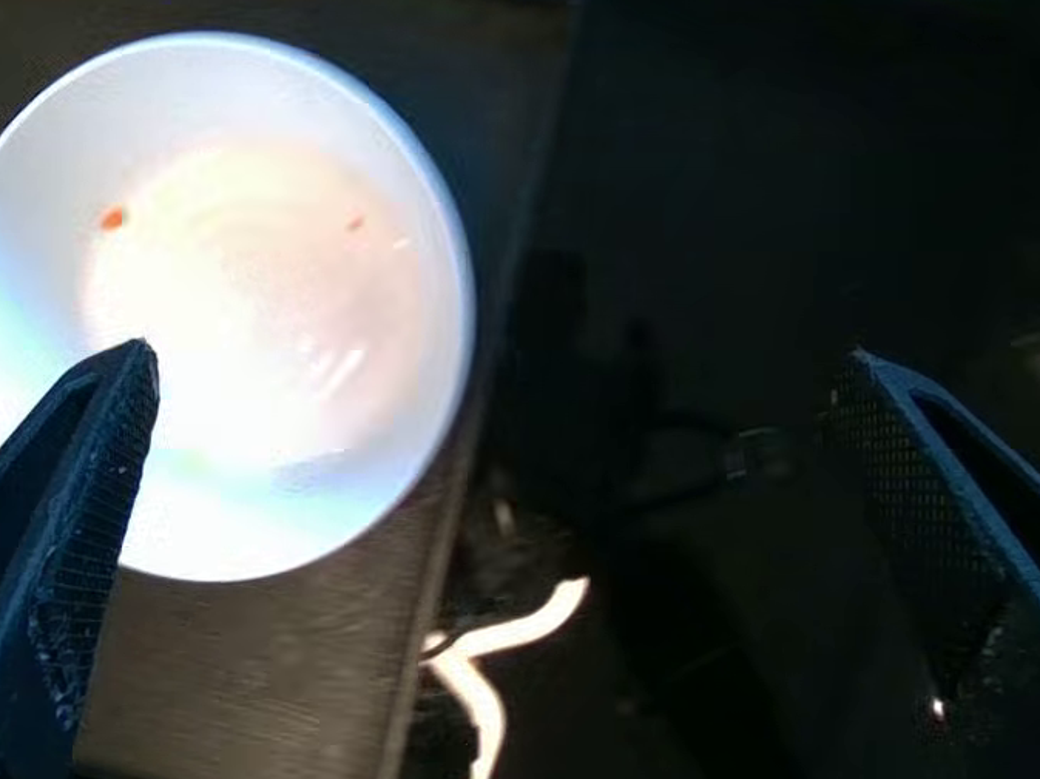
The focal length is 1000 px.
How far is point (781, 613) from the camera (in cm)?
26.0
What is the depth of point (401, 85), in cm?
26.0
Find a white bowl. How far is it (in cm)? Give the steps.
Location: (209, 213)
Edge pixels: (6, 130), (421, 470)
Apparent size = √((421 − 6)² + (470 − 130)²) = 536 px
Actual size ≈ 13.0 cm
Distance from the camera = focal length × actual size / apparent size = 1000 × 13.0 / 536 = 24.3 cm
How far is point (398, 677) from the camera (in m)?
0.274
